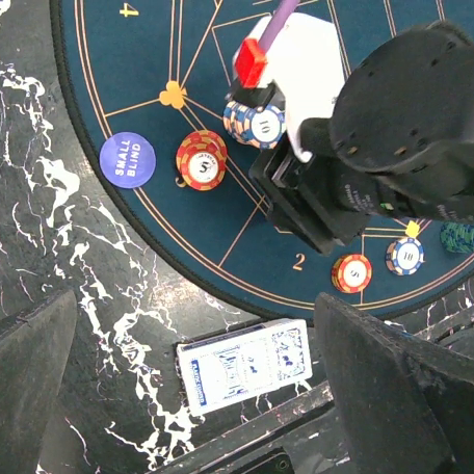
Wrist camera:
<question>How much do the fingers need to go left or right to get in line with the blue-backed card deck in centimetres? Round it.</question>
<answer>I need to move sideways to line up with the blue-backed card deck, and the move is 4 cm right.</answer>
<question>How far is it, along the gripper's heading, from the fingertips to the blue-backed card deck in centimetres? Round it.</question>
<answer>Moving straight along its axis, the tool tip reaches the level of the blue-backed card deck after 8 cm.</answer>
